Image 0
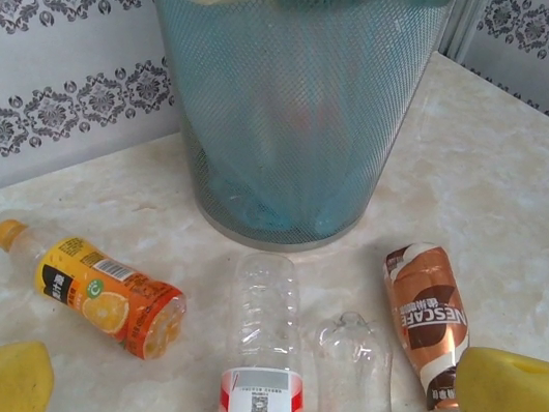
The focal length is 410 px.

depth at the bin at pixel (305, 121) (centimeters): 31
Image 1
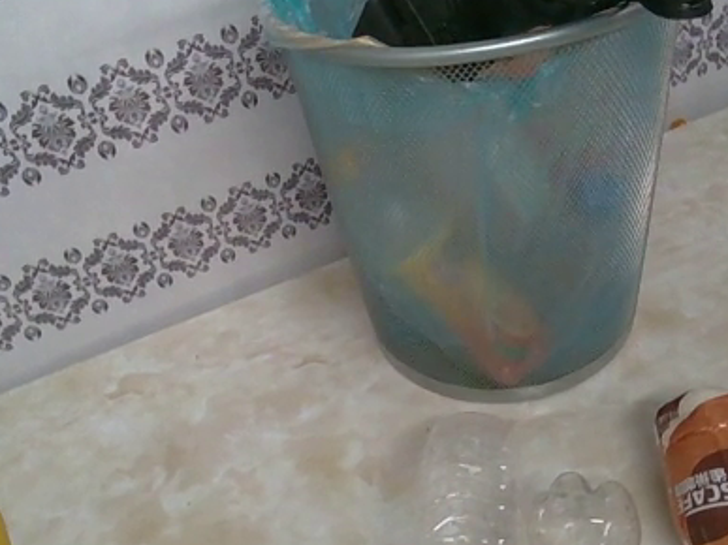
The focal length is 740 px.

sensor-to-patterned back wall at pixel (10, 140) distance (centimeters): 55
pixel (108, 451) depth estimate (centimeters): 57
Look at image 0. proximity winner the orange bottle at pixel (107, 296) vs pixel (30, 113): orange bottle at pixel (107, 296)
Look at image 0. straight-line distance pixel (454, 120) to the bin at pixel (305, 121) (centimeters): 39
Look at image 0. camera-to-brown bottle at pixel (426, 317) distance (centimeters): 34
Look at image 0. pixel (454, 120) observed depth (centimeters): 62
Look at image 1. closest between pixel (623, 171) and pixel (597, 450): pixel (623, 171)
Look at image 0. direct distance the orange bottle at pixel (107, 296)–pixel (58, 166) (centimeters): 27
